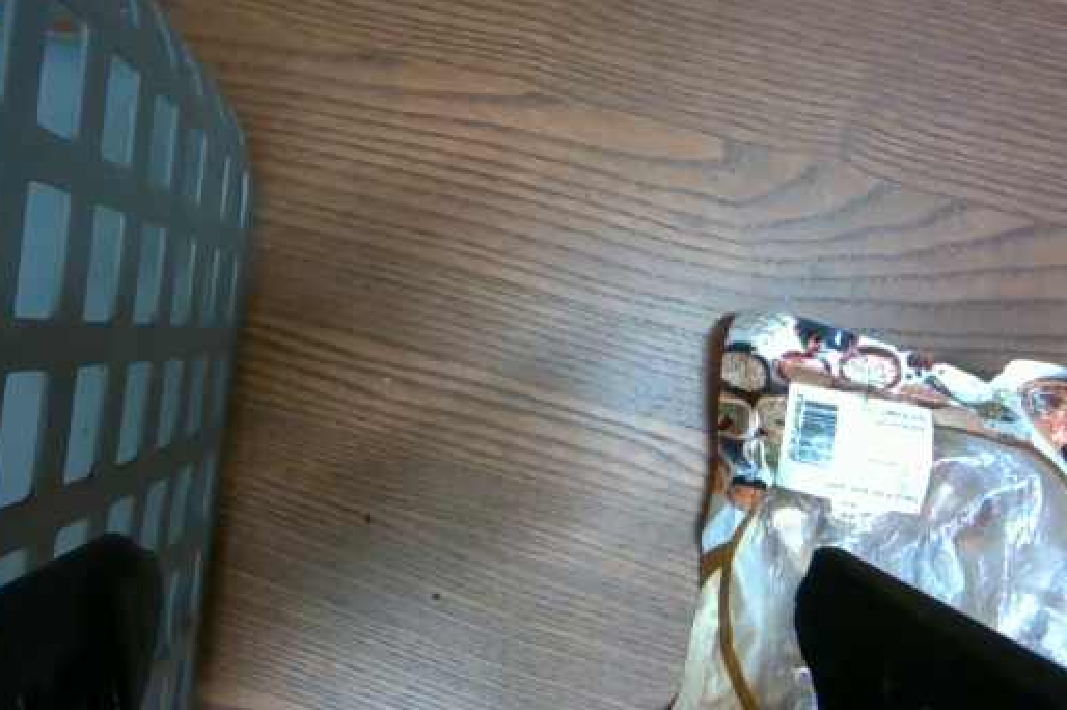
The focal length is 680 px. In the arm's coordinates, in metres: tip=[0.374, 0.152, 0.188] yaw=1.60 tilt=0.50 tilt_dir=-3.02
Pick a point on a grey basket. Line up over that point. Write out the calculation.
Grey basket: at (28, 181)
Where the gripper would land: (493, 434)
Error right in the picture: about -0.083 m
Error up in the picture: about 0.063 m
Picture right, in the arm's axes = (cos(yaw), sin(yaw)) = (cos(1.60), sin(1.60)) = (-0.029, 1.000)
Picture up, in the arm's axes = (-sin(yaw), cos(yaw)) = (-1.000, -0.029)
Move = error right * picture right + error up * picture up = -0.083 * (-0.029, 1.000) + 0.063 * (-1.000, -0.029) = (-0.061, -0.085) m
Target = tip + move = (0.374, 0.152) + (-0.061, -0.085) = (0.313, 0.067) m
Distance to move = sqrt((-0.061)^2 + (-0.085)^2) = 0.105 m
Lined up before the move (within 0.02 m)? 0.105 >= 0.02, so no
